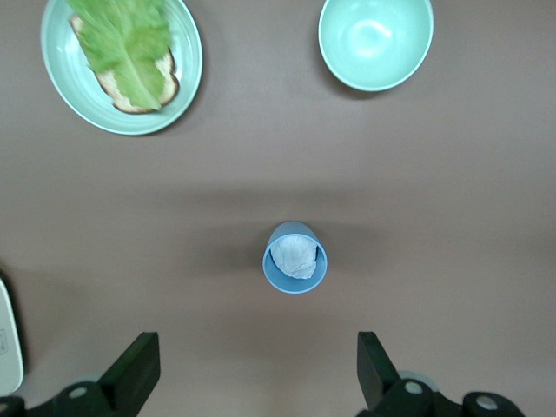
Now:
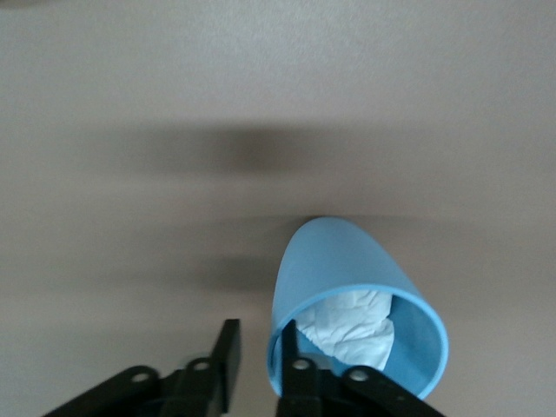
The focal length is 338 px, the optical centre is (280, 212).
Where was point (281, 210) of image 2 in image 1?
[270, 218]
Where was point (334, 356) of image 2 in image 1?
[291, 276]
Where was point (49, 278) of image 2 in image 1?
[159, 253]
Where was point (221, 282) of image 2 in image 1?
[242, 255]
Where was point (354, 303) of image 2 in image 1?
[300, 254]
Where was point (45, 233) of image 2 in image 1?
[161, 230]
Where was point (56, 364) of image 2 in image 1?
[155, 301]
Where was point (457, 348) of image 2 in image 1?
[363, 292]
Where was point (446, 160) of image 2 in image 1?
[343, 195]
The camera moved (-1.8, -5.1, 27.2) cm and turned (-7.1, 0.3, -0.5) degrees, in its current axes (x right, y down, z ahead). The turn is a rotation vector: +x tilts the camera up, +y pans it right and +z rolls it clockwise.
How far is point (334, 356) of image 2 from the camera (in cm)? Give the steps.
Match in image 1: (291, 276)
Lens distortion: small
Corrected for the turn = (291, 276) rotated by (7.1, -0.3, 0.5) degrees = (289, 233)
Disparity in y = 233 - 356 = -123 px
Pixels from centre = 233 - 212 = 21 px
Depth = (focal length · move down - pixels from centre · move ahead) / disparity = (338 · (-5.1) - 21 · 27.2) / (-123) = (-1723.8 - 571.2) / (-123) = -2295 / (-123) = 18.7 cm
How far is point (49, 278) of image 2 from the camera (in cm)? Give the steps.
Match in image 1: (159, 253)
Lens distortion: small
Corrected for the turn = (159, 253) rotated by (7.1, -0.3, 0.5) degrees = (158, 210)
Disparity in x = 158 - 49 = 109 px
Pixels from centre = 158 - 280 = -122 px
Depth = (focal length · move right - pixels from centre · move ahead) / disparity = (338 · (-1.8) - (-122) · 27.2) / 109 = (-608.4 - (-3318.4)) / 109 = 2710 / 109 = 24.9 cm
